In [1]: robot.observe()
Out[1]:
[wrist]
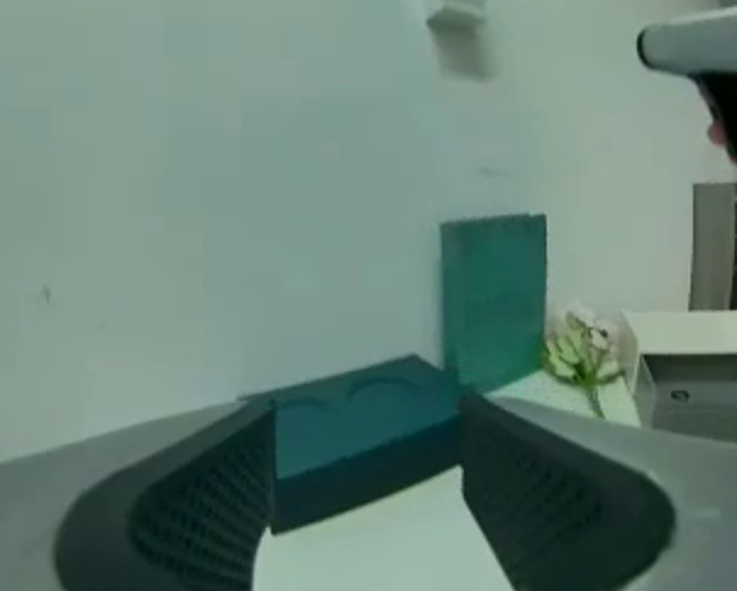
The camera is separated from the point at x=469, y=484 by 4 in.
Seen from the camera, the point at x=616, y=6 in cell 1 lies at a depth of 24 in.
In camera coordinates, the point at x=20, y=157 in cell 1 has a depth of 10 in.
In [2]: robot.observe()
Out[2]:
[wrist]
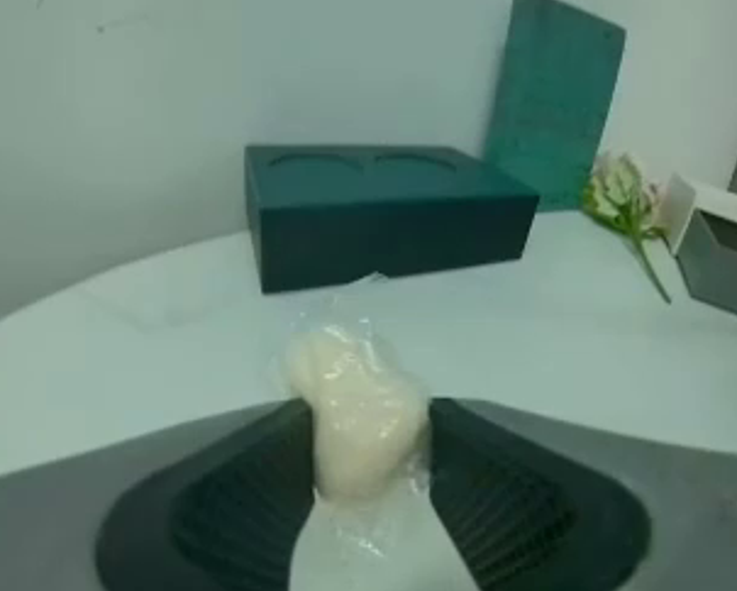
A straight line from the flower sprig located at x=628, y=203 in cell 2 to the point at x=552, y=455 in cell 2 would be 18 in long.
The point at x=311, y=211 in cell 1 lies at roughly 16 in from the camera.
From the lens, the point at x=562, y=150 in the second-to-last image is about 23 in away.
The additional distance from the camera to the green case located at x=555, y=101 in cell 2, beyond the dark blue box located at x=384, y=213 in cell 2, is 4 in.
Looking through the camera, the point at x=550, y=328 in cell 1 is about 22 in away.
